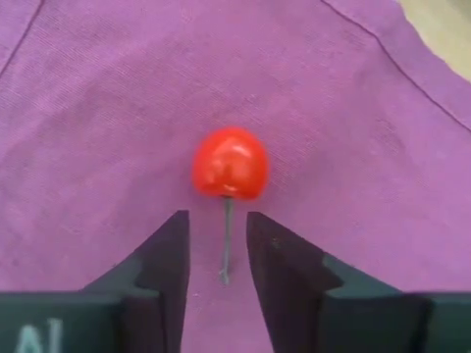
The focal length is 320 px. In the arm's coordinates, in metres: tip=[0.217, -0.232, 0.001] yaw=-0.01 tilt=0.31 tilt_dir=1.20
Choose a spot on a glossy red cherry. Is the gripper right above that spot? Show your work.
Glossy red cherry: at (230, 164)
Spot straight below the gripper: (220, 222)
Error right in the image ≈ 0.000 m
Error up in the image ≈ 0.022 m
Image right, in the arm's axes = (cos(yaw), sin(yaw)) = (cos(-0.01), sin(-0.01)) = (1.000, -0.010)
Image up, in the arm's axes = (-sin(yaw), cos(yaw)) = (0.010, 1.000)
Move = error right × image right + error up × image up = 0.000 × (1.000, -0.010) + 0.022 × (0.010, 1.000) = (0.000, 0.022) m
Goal = tip + move = (0.217, -0.232) + (0.000, 0.022) = (0.217, -0.210) m
Distance to move = √(0.000² + 0.022²) = 0.022 m
Lined up (within 0.02 m)? 0.022 ≥ 0.02, so no
